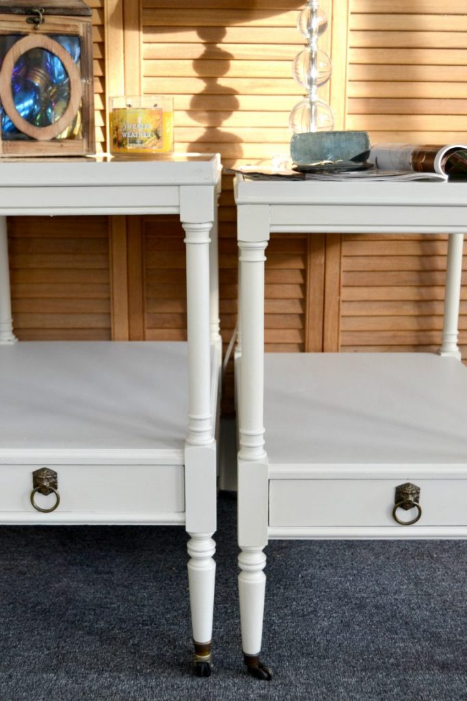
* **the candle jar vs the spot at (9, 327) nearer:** the candle jar
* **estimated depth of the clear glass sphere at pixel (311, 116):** 2.02 m
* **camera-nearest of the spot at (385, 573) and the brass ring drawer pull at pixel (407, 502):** the brass ring drawer pull at pixel (407, 502)
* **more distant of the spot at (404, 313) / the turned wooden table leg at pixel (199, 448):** the spot at (404, 313)
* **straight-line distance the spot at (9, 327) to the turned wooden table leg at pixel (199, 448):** 0.66 m
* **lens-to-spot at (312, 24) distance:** 2.02 m
